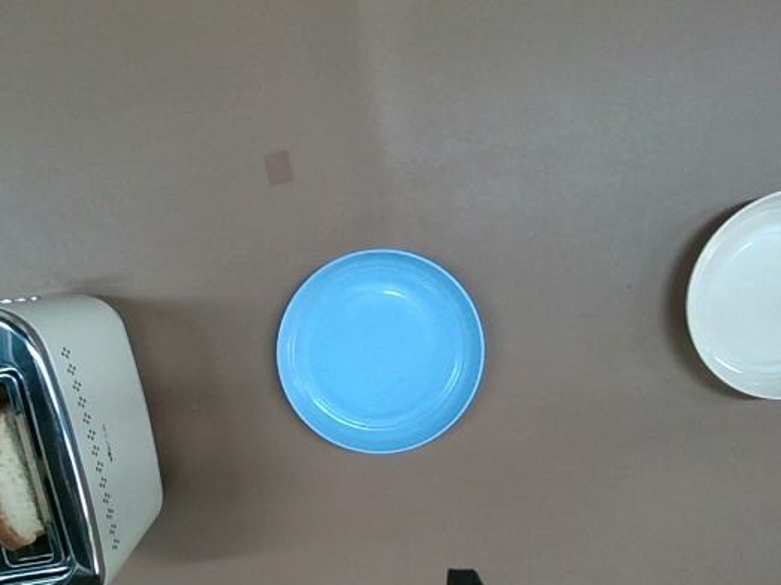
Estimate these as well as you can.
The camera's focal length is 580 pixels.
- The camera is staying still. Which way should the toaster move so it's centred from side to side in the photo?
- Right
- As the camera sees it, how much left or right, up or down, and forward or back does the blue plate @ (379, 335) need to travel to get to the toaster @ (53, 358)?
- Left: 253 mm, down: 24 mm, back: 150 mm
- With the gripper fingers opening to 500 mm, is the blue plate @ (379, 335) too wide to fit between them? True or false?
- False
